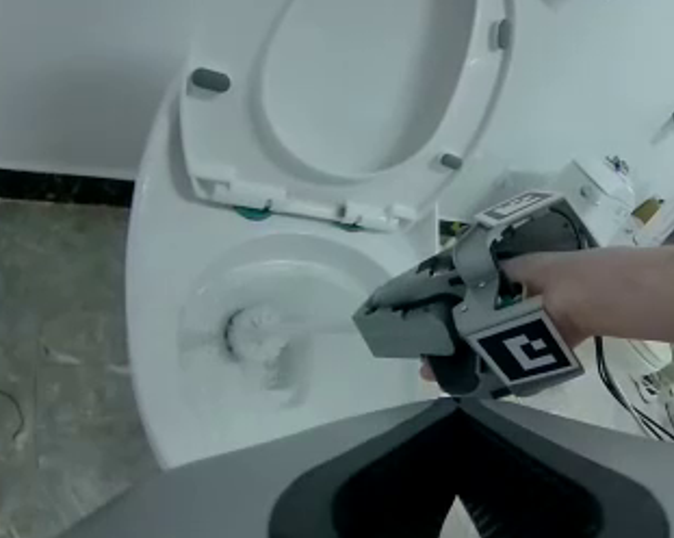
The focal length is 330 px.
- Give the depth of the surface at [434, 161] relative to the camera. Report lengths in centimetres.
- About 43.3 cm.
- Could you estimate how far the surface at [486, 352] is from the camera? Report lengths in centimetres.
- About 18.0 cm.
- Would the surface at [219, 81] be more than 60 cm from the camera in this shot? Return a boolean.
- False
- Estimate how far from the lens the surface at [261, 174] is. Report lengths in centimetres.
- About 40.8 cm.
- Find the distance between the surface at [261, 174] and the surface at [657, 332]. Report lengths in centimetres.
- About 42.2 cm.
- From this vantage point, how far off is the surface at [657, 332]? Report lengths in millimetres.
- About 126 mm.
